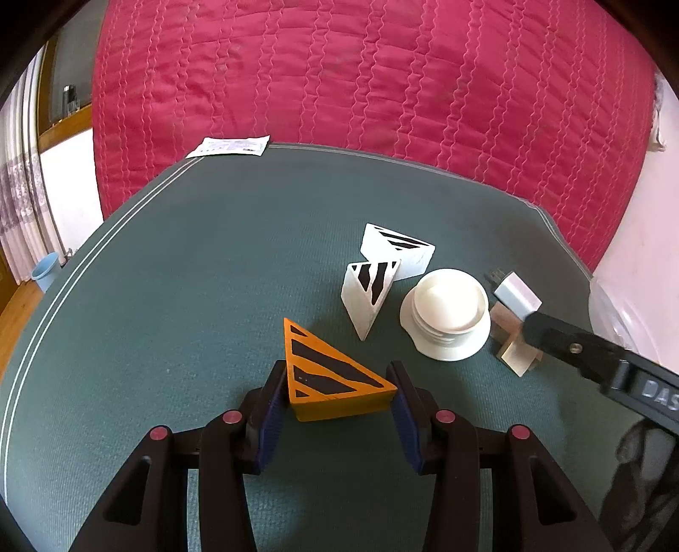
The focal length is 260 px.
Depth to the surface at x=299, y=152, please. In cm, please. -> 42.1 cm
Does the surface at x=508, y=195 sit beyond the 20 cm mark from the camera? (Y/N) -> Y
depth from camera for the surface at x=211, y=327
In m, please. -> 0.155 m
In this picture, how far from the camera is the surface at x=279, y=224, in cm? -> 24.3 cm
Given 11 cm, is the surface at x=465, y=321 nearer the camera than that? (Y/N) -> N
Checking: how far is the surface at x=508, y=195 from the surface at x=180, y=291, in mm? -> 630 mm
